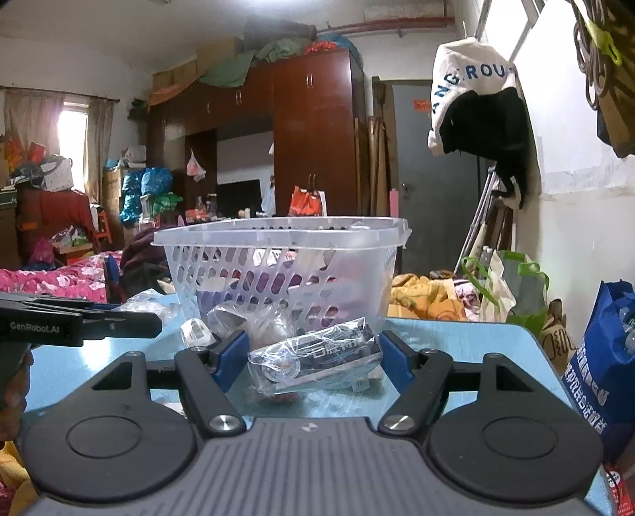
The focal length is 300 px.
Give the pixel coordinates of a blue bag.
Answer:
(604, 370)

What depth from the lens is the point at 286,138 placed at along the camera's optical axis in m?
2.573

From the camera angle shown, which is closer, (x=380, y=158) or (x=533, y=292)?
(x=533, y=292)

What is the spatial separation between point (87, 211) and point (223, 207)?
1.622 m

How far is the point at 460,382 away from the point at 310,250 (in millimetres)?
178

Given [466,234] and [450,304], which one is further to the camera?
[466,234]

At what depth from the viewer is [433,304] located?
0.998 m

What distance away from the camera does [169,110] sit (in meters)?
3.003

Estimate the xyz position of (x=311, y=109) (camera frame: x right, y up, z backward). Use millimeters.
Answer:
(-54, 1335, -2435)

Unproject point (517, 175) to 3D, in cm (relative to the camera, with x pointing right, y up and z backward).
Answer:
(89.7, 37.6, -107.8)

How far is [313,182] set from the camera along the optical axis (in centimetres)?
256.5

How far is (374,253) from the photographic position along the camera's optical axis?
0.243 meters

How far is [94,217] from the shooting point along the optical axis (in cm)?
275.6

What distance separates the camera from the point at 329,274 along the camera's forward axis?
248 millimetres

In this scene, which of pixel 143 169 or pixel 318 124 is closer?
pixel 318 124

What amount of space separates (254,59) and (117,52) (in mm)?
2139

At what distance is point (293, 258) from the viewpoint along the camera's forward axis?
0.255 metres

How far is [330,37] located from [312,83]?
685 mm
